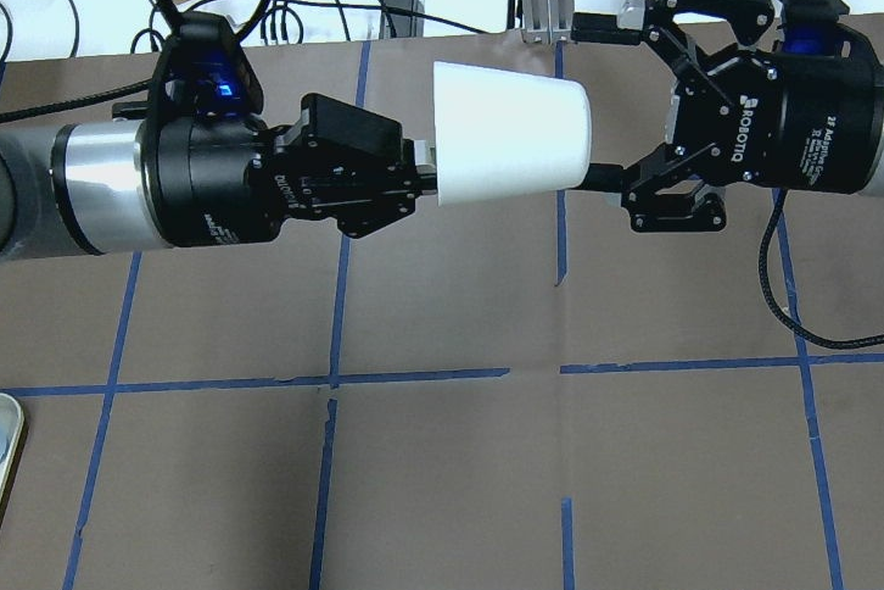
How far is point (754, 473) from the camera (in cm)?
82.9
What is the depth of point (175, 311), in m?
0.942
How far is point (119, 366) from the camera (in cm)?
91.2
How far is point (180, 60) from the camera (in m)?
0.498
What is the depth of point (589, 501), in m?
0.827
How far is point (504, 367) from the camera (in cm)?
89.3
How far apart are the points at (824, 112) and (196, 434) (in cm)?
68.9
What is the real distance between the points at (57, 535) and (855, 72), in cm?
81.7
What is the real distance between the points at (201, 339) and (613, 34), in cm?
64.0
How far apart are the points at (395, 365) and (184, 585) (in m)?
0.295
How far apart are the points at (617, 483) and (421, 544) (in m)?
0.198
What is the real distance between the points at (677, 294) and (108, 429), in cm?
61.3
